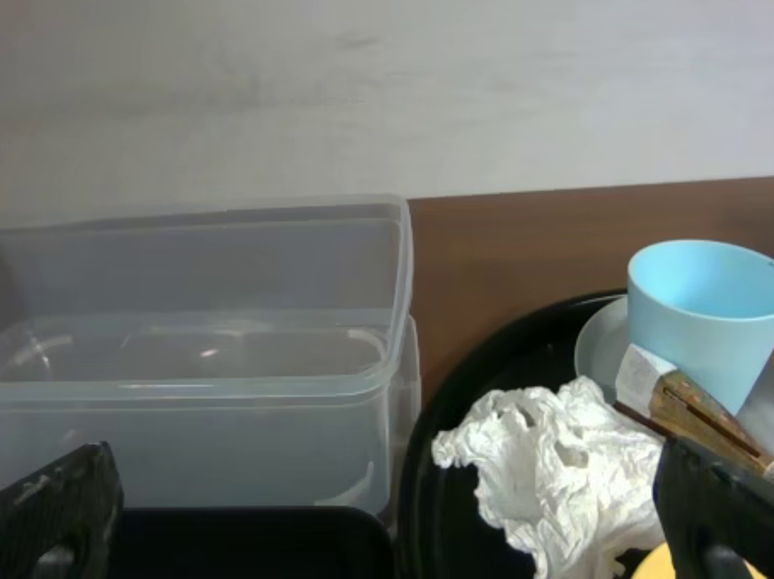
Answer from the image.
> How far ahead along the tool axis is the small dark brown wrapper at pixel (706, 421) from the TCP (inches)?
Approx. 4.9 inches.
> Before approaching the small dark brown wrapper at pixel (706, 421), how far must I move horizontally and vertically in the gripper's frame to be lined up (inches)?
Right by 5.7 inches / down by 3.9 inches.
